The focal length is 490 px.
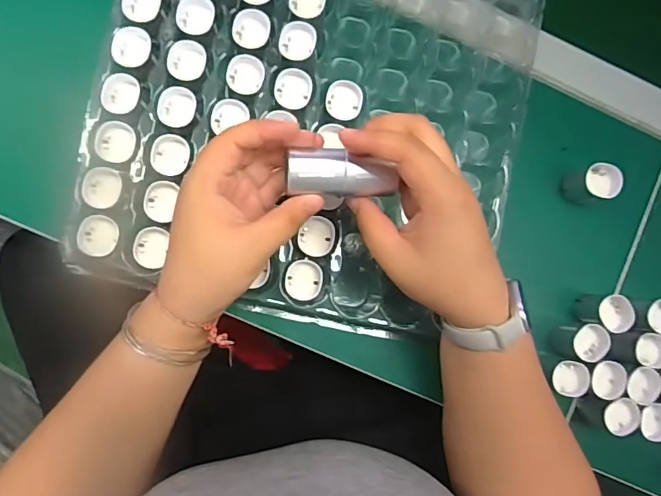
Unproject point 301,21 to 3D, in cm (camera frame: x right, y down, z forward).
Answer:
(-2.3, -17.5, 39.0)

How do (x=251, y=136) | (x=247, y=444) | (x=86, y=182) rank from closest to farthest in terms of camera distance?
(x=251, y=136)
(x=86, y=182)
(x=247, y=444)

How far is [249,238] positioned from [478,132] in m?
0.242

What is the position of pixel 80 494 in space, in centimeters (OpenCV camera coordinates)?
(-17.6, 17.3, 32.9)

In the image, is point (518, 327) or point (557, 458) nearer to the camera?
point (518, 327)

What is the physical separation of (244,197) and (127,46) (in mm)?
159

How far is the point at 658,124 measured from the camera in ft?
1.753

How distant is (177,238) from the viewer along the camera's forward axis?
30.9 centimetres

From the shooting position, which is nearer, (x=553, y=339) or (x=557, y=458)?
(x=557, y=458)

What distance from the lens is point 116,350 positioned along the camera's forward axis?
345 millimetres

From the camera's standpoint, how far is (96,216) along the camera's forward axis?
0.355 m

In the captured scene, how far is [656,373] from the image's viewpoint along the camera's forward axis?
40.5 centimetres

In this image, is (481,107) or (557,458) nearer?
(557,458)

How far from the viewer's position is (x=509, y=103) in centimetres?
42.8

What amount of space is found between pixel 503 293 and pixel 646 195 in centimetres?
23.4

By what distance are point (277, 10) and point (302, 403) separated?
369 mm

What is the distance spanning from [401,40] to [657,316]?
0.326m

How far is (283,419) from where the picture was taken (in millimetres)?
516

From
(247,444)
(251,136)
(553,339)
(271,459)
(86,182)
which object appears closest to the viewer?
(251,136)

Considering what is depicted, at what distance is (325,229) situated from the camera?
38.8 cm

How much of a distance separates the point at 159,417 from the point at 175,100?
24.3 centimetres

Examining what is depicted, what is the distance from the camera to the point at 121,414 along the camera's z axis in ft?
1.138

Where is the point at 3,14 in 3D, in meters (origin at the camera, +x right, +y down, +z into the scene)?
(-0.360, -0.256, 0.538)
